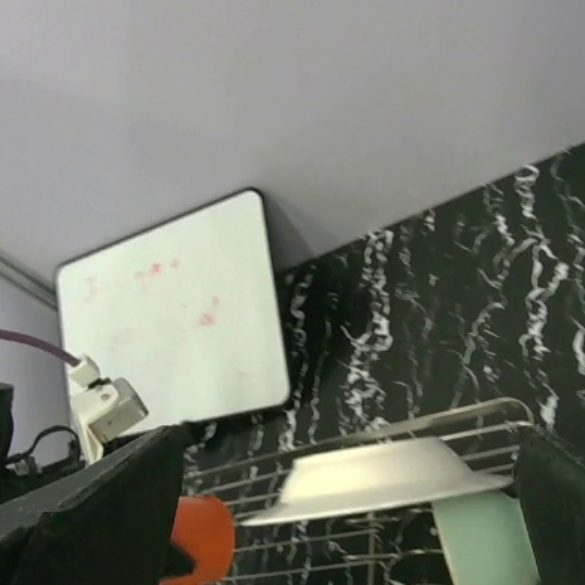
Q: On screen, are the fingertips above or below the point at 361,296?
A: The fingertips appear below the point at 361,296 in the picture.
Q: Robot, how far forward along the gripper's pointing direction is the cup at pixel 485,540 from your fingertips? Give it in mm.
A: 74 mm in the pointing direction.
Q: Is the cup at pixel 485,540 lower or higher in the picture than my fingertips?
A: The cup at pixel 485,540 is lower in the picture.
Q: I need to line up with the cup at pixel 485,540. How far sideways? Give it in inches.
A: Around 3.5 in right.
